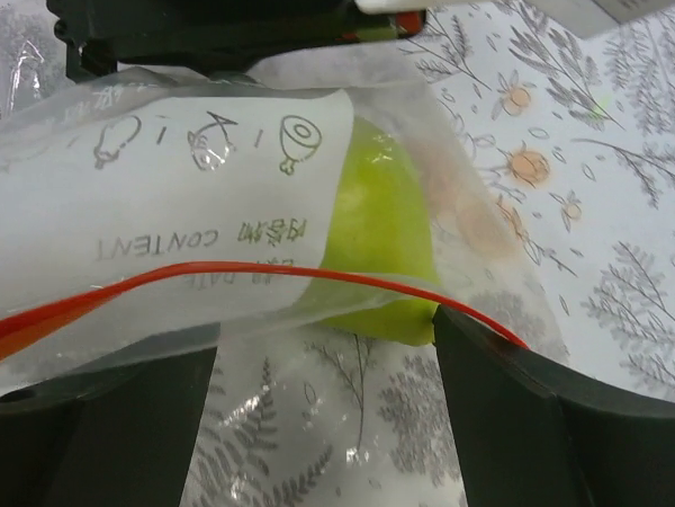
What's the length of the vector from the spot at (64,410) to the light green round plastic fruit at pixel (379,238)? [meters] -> 0.089 m
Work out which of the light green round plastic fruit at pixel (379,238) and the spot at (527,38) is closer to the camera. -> the light green round plastic fruit at pixel (379,238)
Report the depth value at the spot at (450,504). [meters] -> 0.175 m
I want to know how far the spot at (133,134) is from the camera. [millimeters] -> 97 mm
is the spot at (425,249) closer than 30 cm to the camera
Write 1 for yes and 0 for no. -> 1
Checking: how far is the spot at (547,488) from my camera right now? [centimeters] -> 7.3 cm
